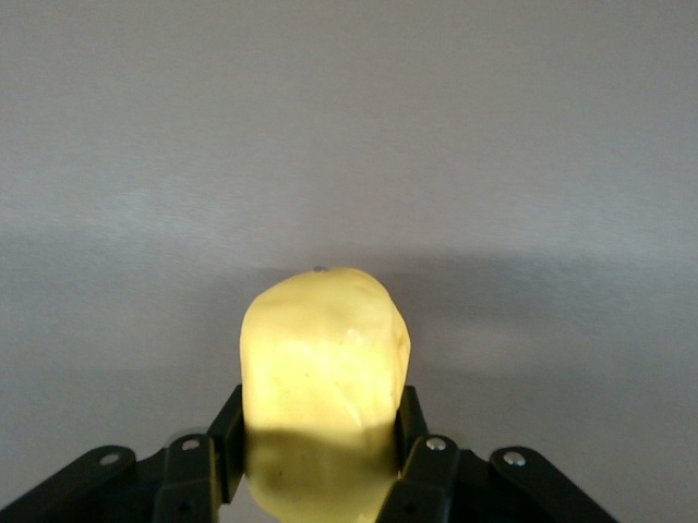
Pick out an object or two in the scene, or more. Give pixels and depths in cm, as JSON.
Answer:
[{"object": "potato", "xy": [324, 372], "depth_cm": 13.3}]

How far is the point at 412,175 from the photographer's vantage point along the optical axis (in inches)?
7.39

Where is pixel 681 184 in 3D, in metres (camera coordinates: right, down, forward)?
(0.150, -0.037, 0.190)

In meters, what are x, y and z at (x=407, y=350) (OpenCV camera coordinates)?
(0.020, 0.031, 0.156)

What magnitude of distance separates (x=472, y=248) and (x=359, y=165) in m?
0.063

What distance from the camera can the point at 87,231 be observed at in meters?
0.185

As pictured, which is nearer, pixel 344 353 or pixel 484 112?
pixel 344 353

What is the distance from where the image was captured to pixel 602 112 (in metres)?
0.189

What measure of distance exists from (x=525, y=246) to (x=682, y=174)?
0.260 ft

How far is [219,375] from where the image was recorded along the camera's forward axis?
0.615ft

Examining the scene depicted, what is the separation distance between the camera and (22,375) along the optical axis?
0.186 metres

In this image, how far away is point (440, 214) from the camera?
0.188 meters

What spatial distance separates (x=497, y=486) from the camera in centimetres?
10.4

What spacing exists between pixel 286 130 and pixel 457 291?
0.343 feet

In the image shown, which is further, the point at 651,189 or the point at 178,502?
the point at 651,189

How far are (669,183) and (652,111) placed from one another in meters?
0.033

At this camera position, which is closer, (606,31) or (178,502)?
(178,502)

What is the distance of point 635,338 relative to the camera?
19.1 cm
